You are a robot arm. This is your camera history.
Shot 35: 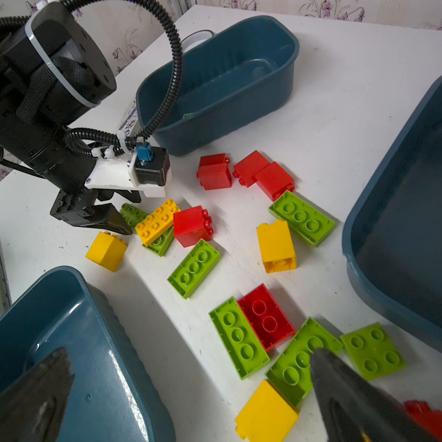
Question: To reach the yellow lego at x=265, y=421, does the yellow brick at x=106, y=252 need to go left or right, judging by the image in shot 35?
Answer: right

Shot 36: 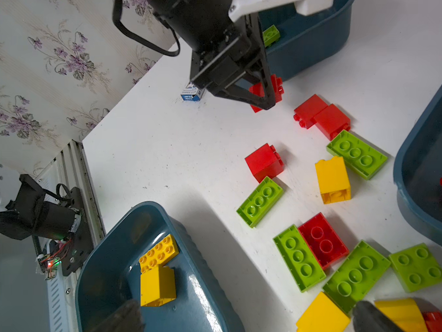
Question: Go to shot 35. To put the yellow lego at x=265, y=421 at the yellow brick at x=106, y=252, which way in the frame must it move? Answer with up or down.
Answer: up

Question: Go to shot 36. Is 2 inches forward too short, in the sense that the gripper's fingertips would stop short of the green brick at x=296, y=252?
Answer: yes

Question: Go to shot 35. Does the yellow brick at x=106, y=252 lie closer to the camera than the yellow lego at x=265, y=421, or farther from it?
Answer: farther

